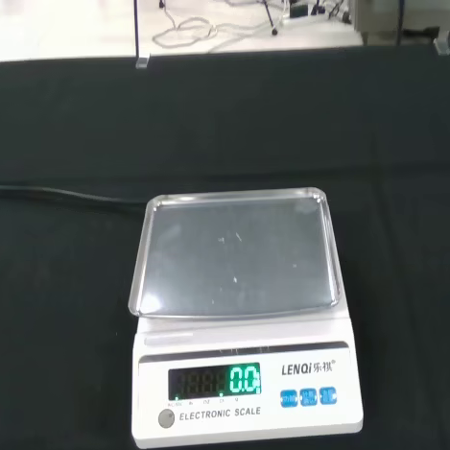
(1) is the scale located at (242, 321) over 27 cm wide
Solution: nope
